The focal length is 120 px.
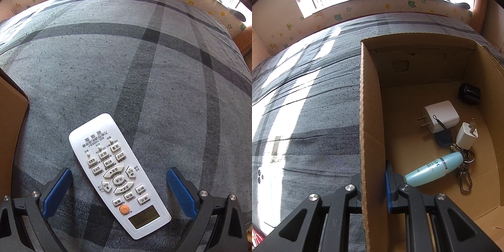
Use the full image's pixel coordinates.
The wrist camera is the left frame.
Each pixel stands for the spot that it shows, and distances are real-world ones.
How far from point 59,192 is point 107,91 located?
116 millimetres

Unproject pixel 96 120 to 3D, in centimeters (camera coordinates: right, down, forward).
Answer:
(-2.8, -0.6, 11.2)

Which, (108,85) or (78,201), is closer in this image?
(78,201)

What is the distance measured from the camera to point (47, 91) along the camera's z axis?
129 millimetres

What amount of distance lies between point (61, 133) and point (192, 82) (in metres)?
0.187

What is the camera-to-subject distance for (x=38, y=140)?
11.2 cm

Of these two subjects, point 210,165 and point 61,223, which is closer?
point 61,223

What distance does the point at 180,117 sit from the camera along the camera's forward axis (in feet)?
0.426

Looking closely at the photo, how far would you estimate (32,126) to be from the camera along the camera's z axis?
11.6 centimetres

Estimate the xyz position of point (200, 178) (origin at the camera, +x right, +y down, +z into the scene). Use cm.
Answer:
(8.8, 6.0, 11.1)

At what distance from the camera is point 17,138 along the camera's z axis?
4.28 inches

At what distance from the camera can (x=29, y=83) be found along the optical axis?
13.1 cm

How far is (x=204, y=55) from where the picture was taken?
0.565 ft

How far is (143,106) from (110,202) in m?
0.104

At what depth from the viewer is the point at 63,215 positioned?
9.2cm

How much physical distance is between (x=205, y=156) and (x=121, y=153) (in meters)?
0.104

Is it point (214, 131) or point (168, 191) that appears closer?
point (168, 191)
